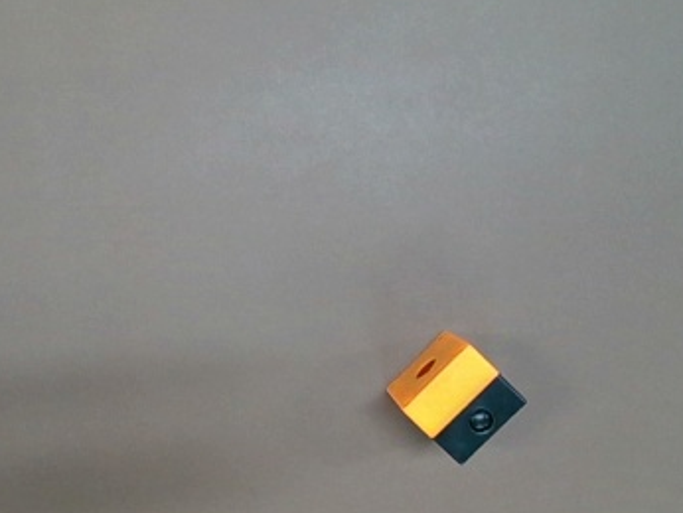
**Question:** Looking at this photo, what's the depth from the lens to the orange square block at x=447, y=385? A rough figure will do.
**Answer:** Roughly 58 centimetres

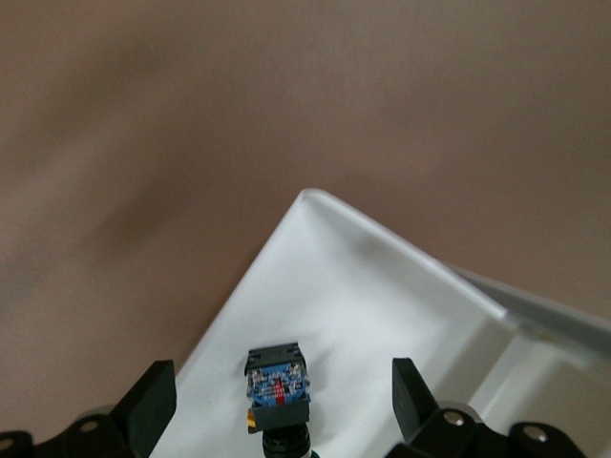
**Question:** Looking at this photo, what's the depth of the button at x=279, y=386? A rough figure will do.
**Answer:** Roughly 23 centimetres

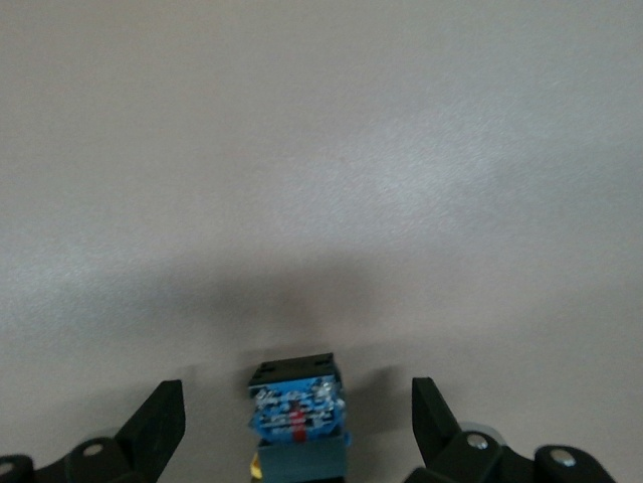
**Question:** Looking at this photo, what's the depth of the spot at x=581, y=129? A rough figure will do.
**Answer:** Roughly 16 centimetres

